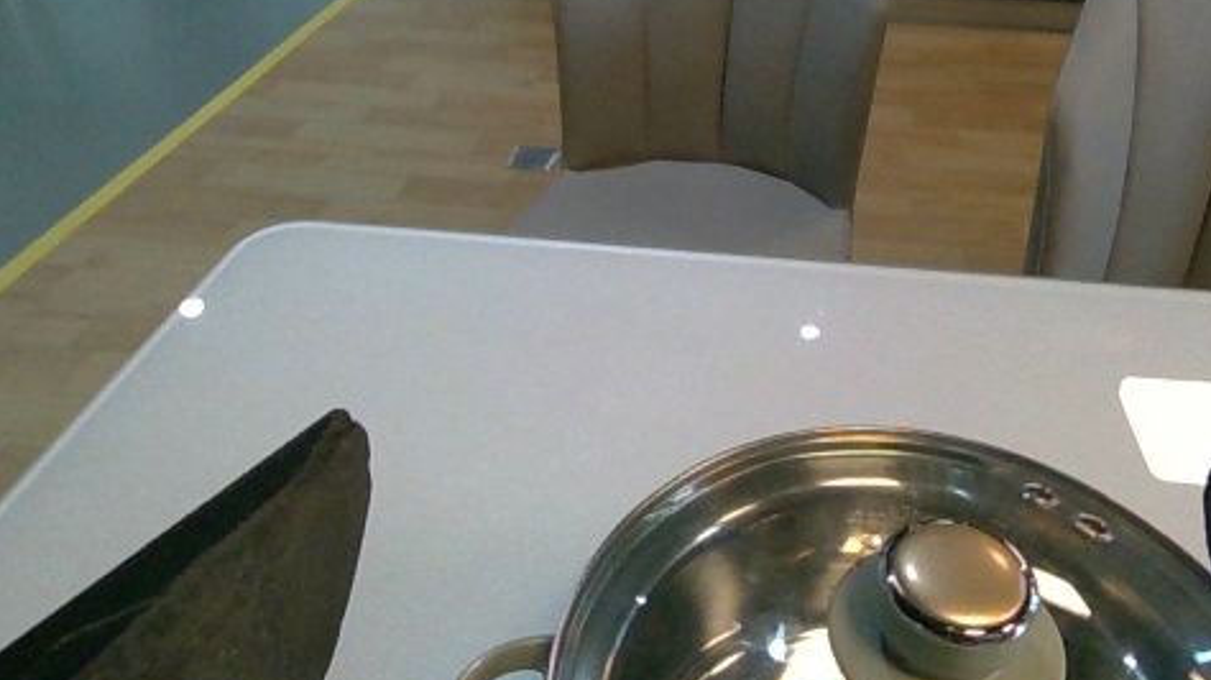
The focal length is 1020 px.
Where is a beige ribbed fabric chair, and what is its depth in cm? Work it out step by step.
Location: (724, 26)
Edge pixels: (556, 27), (874, 75)
Size in the image = sqrt((874 - 556)^2 + (75 - 27)^2) = 322 px
Actual size: about 46.1 cm
Distance from the camera = focal length * actual size / size in the image = 1020 * 46.1 / 322 = 146.0 cm
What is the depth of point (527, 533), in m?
0.562
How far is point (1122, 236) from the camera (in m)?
1.186
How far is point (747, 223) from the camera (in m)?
1.464
